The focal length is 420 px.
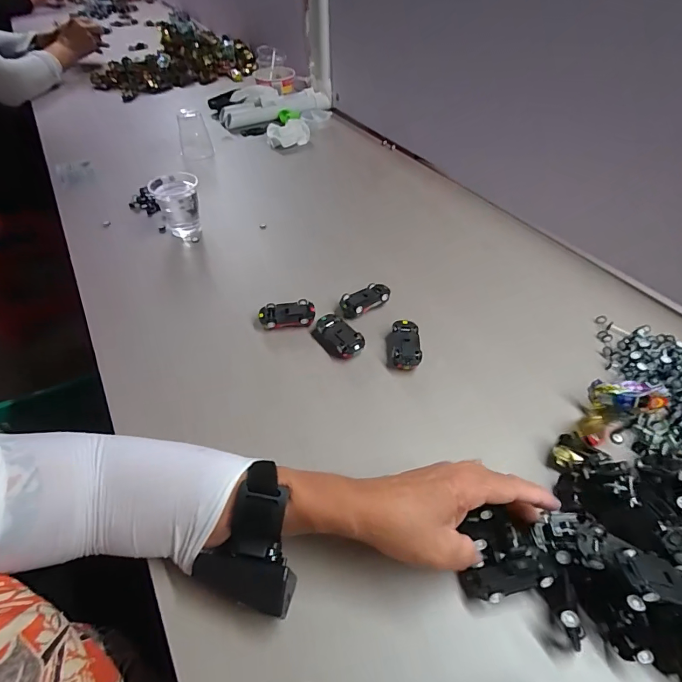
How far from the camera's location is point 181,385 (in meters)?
0.489

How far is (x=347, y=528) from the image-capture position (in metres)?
0.287

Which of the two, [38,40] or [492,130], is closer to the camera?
[492,130]

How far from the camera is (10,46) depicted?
111.1cm

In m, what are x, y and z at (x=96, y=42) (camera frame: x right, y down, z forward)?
(-0.659, -0.804, 1.127)

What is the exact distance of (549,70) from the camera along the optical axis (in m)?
0.844

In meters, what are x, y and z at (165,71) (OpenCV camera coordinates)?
(-0.438, -0.670, 1.041)

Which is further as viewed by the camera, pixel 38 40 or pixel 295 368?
pixel 38 40

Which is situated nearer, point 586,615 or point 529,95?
point 586,615

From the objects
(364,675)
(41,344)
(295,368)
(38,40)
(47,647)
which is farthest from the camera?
(41,344)

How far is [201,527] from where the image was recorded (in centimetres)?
29.5

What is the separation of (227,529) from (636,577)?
0.269 m

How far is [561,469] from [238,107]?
88.9 centimetres

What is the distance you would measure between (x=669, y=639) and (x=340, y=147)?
0.838 metres

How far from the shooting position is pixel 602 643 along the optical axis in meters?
0.297

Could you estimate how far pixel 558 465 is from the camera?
1.239 ft

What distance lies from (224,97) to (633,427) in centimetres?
96.1

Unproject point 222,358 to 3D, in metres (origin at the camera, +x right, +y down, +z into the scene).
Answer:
(-0.141, 0.021, 0.499)

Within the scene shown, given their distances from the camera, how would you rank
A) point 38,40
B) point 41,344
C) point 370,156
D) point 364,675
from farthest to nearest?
point 41,344 → point 38,40 → point 370,156 → point 364,675

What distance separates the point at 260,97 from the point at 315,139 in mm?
147

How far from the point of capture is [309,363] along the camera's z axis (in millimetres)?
472

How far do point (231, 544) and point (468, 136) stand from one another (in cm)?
99.1

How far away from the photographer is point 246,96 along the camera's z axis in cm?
87.6
